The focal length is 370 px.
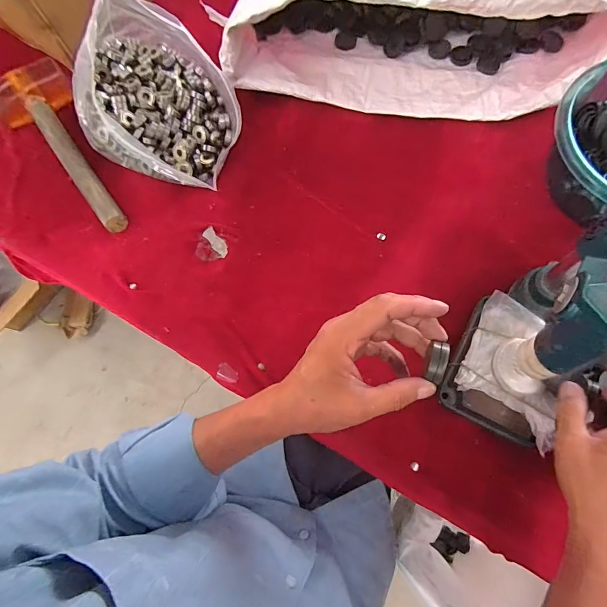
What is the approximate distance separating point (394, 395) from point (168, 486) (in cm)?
21.2

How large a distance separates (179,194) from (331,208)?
20.8cm

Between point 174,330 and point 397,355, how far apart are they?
284 mm

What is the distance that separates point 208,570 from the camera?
265 mm

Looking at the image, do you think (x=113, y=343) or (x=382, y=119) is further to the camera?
(x=113, y=343)

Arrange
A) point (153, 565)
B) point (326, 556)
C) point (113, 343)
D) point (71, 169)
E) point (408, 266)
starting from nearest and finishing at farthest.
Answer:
1. point (153, 565)
2. point (326, 556)
3. point (408, 266)
4. point (71, 169)
5. point (113, 343)

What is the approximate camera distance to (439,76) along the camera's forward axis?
549 mm

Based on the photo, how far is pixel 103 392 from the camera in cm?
121.5

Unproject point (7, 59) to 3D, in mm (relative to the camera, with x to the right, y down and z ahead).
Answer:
(-526, -432, 747)

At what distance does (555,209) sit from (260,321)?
390 millimetres

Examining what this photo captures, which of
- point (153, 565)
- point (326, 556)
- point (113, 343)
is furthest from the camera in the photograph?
point (113, 343)

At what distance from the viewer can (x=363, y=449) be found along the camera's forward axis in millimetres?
389

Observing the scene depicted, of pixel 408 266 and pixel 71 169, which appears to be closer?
pixel 408 266

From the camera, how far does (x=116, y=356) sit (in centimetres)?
124.8

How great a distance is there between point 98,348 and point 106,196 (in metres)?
0.89

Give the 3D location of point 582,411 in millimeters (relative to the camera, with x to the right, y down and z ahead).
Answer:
(243, 95, 300)

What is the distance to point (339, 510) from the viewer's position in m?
0.48

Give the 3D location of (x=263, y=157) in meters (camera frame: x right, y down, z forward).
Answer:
(-0.053, -0.201, 0.541)

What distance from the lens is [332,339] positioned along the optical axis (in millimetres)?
261

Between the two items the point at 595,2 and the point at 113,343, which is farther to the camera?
the point at 113,343

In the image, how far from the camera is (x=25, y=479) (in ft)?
0.93

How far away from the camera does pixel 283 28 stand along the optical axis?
0.64 m

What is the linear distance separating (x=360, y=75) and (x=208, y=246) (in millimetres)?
333
